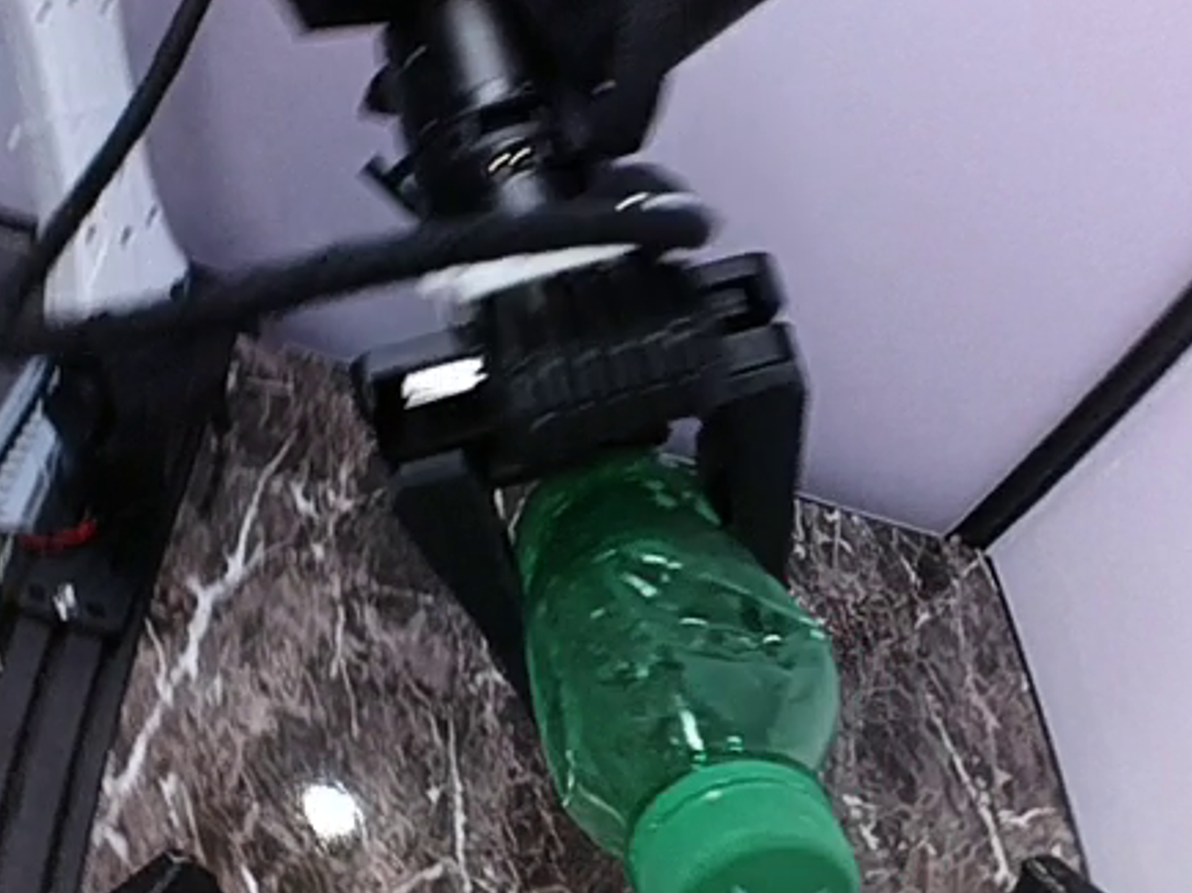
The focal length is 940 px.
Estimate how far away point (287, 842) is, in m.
0.425
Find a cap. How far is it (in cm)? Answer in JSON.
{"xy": [740, 855], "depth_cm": 10.9}
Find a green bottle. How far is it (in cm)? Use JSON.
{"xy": [679, 674], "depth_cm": 14.9}
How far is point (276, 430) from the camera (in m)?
0.595
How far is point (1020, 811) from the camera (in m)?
0.660
